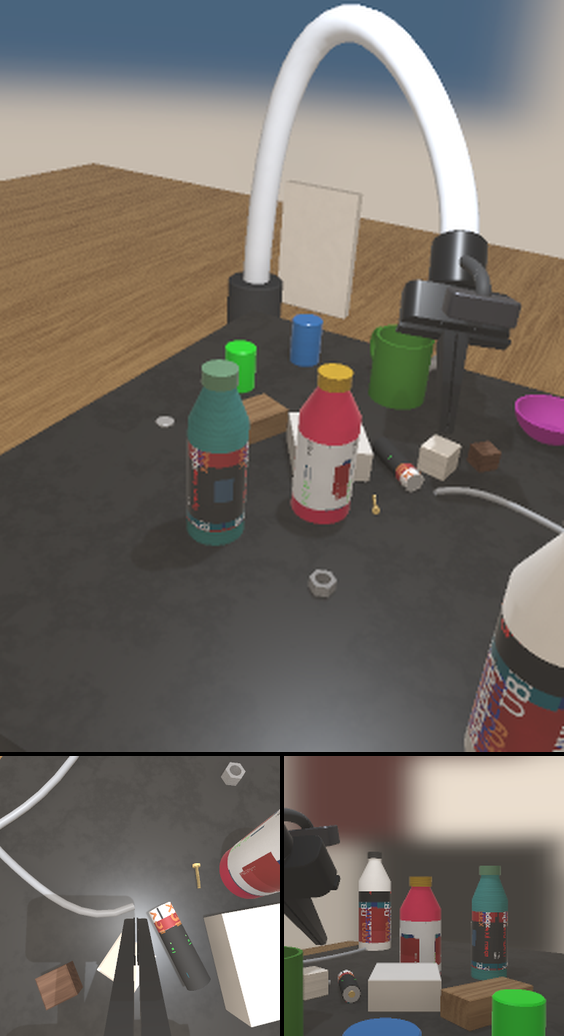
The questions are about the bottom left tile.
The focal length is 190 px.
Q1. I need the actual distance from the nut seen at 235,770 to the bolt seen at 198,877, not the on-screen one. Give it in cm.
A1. approximately 13.3 cm

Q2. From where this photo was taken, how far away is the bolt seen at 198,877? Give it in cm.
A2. approximately 18.3 cm

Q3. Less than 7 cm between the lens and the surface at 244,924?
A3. no

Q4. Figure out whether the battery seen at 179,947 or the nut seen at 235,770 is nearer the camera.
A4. the battery

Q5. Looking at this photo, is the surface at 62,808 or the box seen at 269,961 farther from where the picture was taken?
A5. the surface at 62,808

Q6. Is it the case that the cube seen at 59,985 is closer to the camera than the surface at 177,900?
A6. yes

